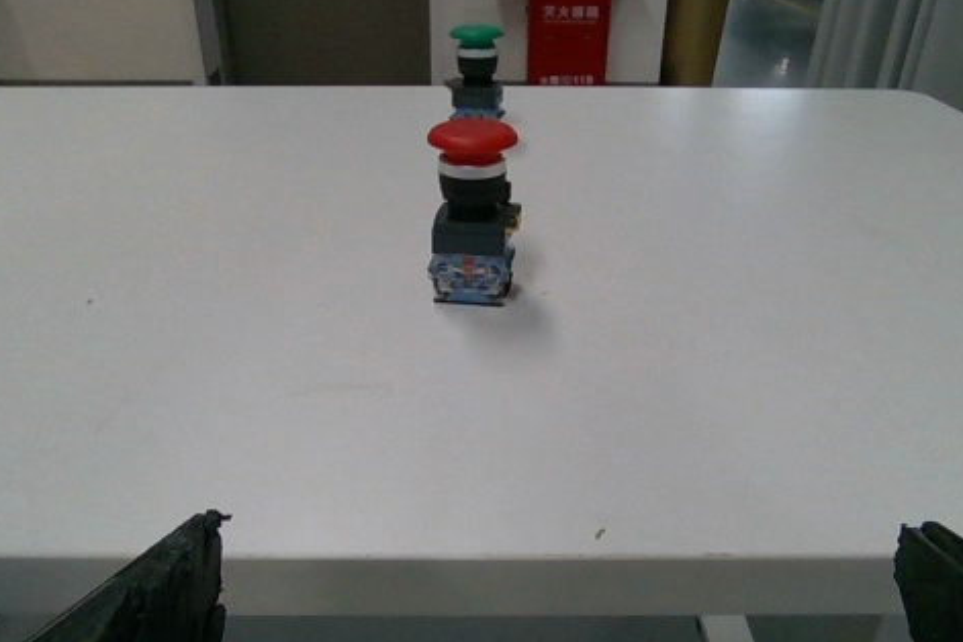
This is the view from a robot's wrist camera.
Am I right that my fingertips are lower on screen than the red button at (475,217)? Yes.
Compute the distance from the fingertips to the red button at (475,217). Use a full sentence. The gap from the gripper tips to the red button at (475,217) is around 0.257 meters.
